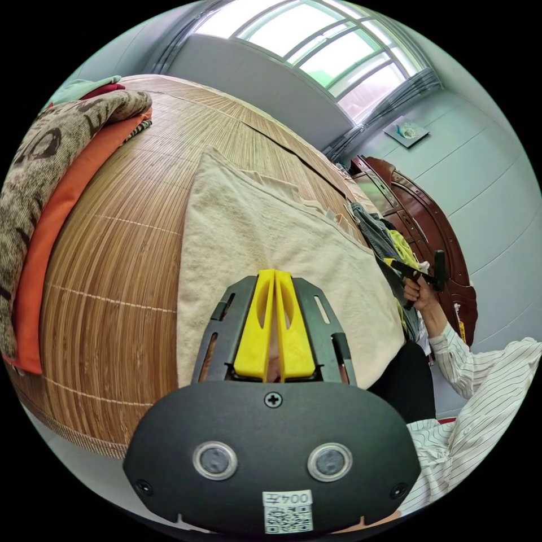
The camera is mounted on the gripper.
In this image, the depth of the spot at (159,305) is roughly 10.8 centimetres.
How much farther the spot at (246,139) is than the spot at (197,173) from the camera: 22.1 centimetres.
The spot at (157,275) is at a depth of 11.7 centimetres.
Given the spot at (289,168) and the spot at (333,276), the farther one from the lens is the spot at (289,168).
